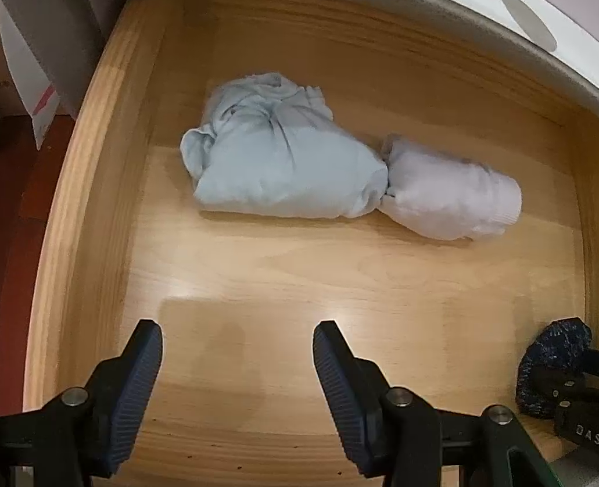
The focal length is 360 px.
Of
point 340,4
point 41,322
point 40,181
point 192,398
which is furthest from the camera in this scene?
point 40,181

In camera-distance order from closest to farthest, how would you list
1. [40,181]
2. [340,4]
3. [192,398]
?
1. [192,398]
2. [340,4]
3. [40,181]

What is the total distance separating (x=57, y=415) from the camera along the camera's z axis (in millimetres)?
58

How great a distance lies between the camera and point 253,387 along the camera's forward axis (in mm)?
183

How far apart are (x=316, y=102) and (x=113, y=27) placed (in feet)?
0.384

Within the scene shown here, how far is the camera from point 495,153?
0.846 feet

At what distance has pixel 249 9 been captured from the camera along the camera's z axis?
8.72 inches

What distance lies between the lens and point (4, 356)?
38.5cm

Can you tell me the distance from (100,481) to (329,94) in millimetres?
249

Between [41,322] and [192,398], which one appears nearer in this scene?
[41,322]

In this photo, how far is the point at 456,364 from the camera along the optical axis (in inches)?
8.54

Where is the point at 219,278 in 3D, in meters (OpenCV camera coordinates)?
(-0.043, 0.019, 0.189)

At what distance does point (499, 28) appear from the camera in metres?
0.095

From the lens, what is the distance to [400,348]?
8.21 inches

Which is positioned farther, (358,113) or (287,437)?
(358,113)

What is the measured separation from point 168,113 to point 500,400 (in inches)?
12.14

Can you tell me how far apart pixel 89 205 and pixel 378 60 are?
0.763 ft

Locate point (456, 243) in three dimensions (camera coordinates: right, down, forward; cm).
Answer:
(11.0, 0.1, 23.1)

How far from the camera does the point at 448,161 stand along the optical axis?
192 mm

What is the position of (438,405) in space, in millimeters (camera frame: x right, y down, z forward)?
(97, 107, 210)

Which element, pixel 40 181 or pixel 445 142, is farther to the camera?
pixel 40 181

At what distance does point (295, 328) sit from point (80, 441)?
0.145 metres

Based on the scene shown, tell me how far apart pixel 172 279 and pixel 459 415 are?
0.506 feet
